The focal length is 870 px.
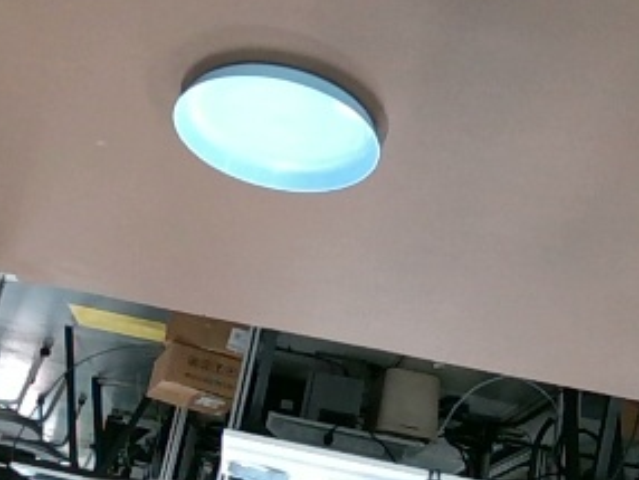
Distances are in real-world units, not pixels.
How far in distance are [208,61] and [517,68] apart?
0.795 ft

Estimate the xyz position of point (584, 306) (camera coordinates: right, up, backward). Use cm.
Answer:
(31.4, -8.1, -103.3)

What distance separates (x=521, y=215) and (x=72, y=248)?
23.33 inches

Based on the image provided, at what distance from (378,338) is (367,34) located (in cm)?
68.1

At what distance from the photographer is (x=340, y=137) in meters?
0.77

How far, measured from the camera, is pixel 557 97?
2.231ft

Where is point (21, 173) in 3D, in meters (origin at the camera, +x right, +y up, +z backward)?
(-0.330, 0.073, -0.954)

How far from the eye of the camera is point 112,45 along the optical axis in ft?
2.34

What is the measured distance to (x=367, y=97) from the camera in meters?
0.72

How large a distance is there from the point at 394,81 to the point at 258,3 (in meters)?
0.13

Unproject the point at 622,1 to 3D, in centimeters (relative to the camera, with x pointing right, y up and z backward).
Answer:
(19.5, 15.3, -57.7)

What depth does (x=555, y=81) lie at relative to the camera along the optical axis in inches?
26.11

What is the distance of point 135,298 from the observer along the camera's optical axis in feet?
4.19

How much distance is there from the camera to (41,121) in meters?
0.84

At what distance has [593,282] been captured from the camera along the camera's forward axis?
96.5cm

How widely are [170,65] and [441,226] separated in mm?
335

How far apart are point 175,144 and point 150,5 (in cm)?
20.1

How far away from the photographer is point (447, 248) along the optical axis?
95.5cm
